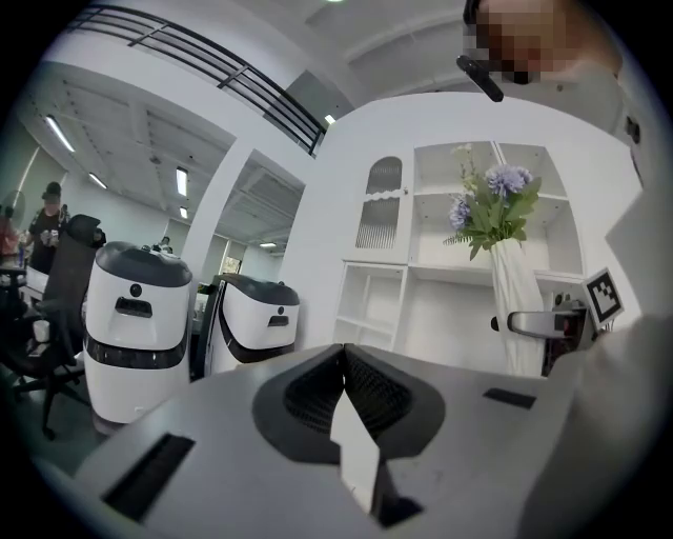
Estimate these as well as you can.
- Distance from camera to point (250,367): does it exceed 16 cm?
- no
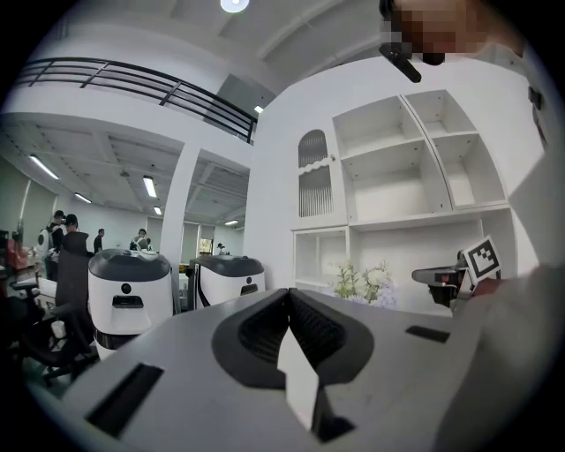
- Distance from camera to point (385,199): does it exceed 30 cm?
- yes
